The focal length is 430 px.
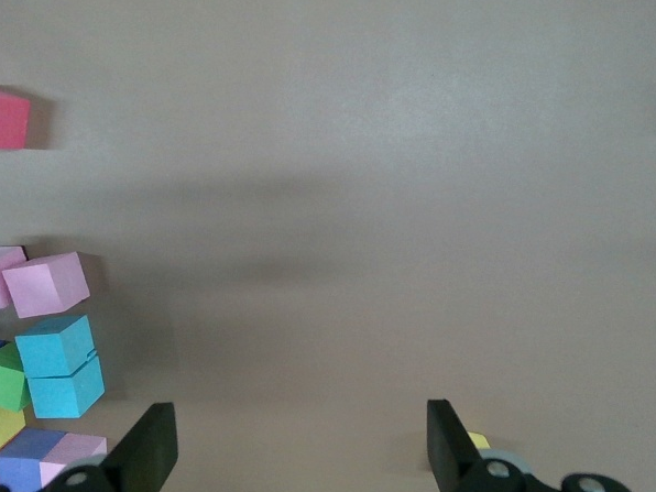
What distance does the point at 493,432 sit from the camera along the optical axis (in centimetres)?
60.0

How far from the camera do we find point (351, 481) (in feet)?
2.069

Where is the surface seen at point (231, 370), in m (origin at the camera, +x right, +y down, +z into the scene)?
(-0.135, 0.175, 0.595)

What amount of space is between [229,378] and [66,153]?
1.190ft

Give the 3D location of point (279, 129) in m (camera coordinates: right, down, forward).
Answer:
(-0.059, -0.141, 0.517)

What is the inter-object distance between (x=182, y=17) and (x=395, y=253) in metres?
0.378

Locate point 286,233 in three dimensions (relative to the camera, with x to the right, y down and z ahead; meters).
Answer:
(-0.053, -0.015, 0.546)

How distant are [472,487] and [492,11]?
521mm

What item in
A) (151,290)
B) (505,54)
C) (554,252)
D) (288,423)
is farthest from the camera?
(288,423)

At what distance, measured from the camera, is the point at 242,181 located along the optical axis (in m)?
0.533

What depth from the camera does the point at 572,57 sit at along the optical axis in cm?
48.5

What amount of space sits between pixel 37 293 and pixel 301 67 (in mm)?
416

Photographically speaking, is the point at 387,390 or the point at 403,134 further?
the point at 387,390

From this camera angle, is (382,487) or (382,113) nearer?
(382,113)

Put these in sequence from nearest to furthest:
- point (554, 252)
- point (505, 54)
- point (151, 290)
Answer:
1. point (505, 54)
2. point (554, 252)
3. point (151, 290)

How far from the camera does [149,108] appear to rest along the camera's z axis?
1.699ft

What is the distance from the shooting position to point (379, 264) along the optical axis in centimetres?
55.0

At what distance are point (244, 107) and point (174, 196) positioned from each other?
143 millimetres

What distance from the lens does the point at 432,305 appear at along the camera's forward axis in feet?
1.837

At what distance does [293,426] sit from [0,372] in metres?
0.389

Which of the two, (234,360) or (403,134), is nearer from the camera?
(403,134)

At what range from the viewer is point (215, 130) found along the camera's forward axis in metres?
0.521

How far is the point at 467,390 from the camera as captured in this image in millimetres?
587
